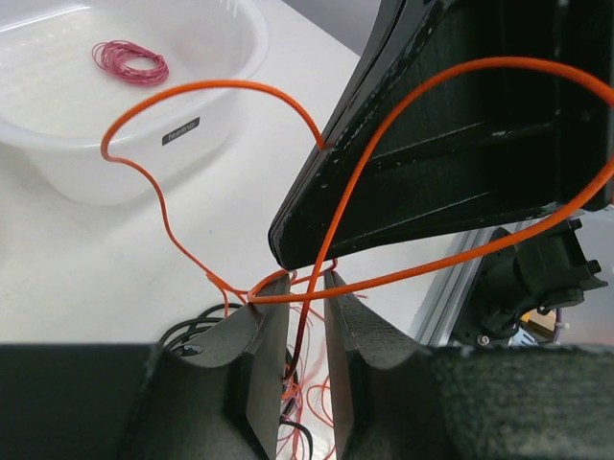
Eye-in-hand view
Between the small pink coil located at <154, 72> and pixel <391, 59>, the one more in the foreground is pixel <391, 59>.
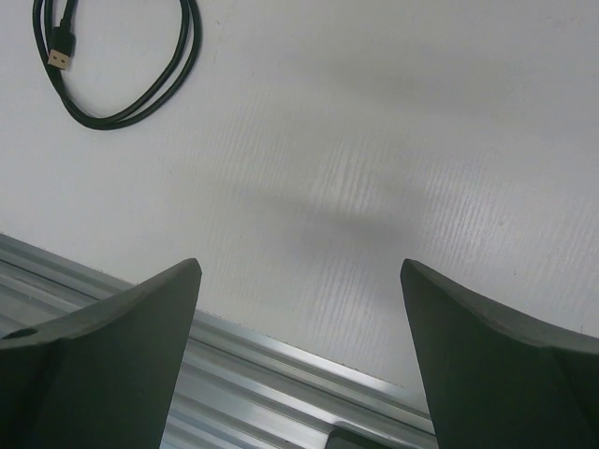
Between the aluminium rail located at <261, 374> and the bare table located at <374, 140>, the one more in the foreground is the bare table.
